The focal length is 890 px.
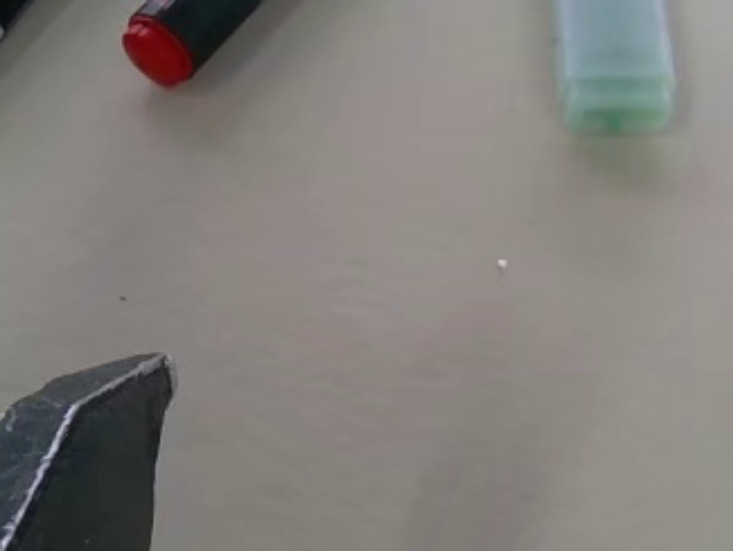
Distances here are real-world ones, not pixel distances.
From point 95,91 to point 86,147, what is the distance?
19mm

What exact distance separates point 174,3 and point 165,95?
2.2 cm

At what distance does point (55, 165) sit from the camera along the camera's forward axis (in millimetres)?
206

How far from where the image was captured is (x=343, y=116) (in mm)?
211

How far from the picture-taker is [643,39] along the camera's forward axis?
207 mm

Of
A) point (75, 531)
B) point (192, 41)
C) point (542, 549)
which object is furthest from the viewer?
point (192, 41)

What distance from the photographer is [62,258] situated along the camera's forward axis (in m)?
0.19

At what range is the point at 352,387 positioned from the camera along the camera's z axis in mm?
172

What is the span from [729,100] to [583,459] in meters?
0.10

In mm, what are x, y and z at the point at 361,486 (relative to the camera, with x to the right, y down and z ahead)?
(-1, 38, 161)

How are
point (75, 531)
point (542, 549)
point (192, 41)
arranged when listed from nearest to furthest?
point (75, 531) → point (542, 549) → point (192, 41)

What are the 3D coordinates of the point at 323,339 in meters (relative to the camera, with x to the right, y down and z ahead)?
(-0.008, 0.013, 0.178)

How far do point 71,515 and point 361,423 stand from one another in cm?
10.1

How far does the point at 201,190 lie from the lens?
0.657 ft

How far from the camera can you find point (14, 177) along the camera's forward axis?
0.20 meters

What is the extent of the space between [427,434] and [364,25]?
4.45 inches

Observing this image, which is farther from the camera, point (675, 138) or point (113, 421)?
point (675, 138)

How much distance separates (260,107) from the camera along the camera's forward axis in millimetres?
214

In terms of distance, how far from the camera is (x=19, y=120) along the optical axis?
216 millimetres

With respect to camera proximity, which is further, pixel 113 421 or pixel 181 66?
pixel 181 66

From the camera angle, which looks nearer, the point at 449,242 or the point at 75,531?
the point at 75,531

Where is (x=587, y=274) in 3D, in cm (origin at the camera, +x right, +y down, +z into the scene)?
(4.6, 0.0, 18.4)

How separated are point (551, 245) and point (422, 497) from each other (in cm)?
6.2
